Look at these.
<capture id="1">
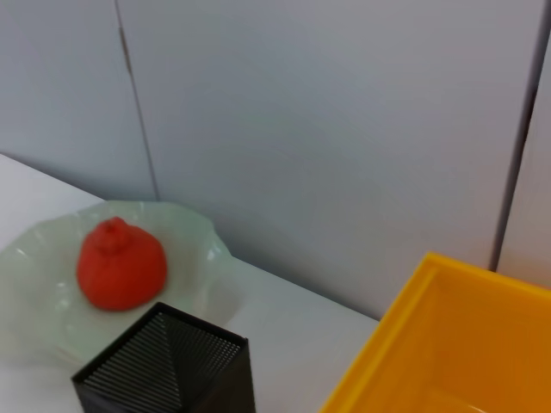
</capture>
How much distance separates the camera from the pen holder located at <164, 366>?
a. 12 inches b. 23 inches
a
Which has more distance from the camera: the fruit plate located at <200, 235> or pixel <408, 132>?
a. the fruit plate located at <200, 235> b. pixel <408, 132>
a
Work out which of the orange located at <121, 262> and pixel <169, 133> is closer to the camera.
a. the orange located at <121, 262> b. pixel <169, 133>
a
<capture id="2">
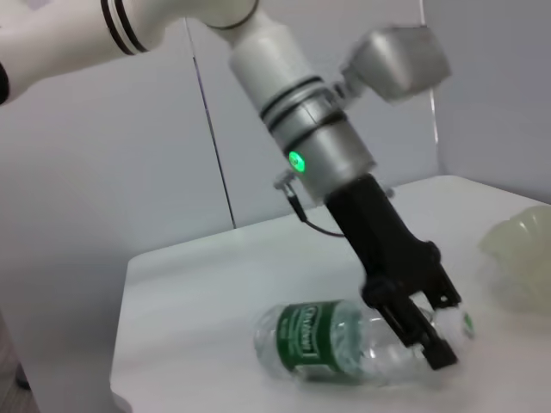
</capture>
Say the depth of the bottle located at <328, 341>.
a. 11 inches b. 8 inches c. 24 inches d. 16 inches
d
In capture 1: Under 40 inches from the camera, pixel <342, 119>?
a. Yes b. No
a
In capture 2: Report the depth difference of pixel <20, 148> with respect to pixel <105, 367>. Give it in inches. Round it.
-5 inches.
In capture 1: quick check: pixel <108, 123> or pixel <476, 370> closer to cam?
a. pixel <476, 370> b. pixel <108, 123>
a
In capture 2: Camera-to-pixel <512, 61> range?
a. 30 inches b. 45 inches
a
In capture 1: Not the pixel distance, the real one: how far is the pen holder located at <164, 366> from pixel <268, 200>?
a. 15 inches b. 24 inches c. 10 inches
c
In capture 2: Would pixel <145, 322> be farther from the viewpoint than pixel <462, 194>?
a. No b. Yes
a
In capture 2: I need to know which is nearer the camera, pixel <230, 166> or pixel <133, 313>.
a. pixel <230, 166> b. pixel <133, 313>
b
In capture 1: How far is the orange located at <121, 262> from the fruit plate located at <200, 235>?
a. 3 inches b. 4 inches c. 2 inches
b
